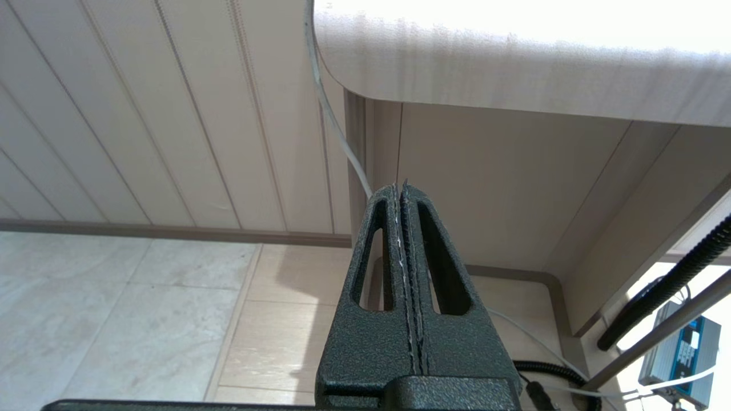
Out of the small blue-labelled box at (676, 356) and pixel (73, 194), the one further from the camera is pixel (73, 194).
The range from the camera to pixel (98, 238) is 102.9 centimetres.
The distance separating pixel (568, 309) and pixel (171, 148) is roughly 95.3 centimetres.
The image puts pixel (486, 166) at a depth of 71.3 centimetres.
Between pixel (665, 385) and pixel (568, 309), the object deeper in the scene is pixel (568, 309).
